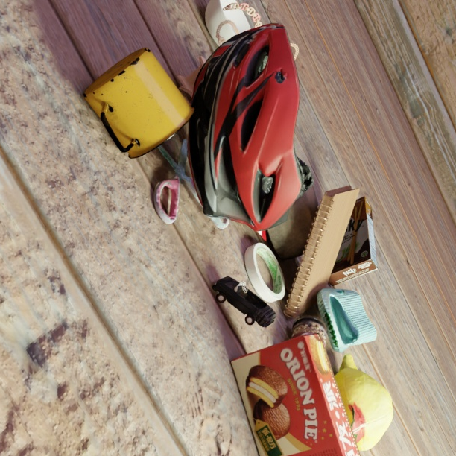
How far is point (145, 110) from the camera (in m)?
0.77
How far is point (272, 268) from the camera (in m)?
1.06
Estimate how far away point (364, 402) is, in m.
1.07
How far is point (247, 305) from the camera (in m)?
0.91
